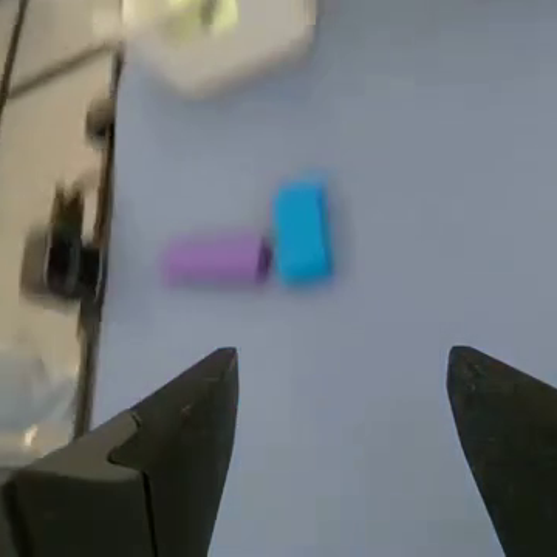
Once the picture is given a quarter turn to the left, is the blue block near (x=302, y=232) positioned lower or higher than the purple bar? higher
From the camera's view, does putting your hand on the right side of the purple bar and pushing move the purple bar toward the blue block near (x=302, y=232)? no
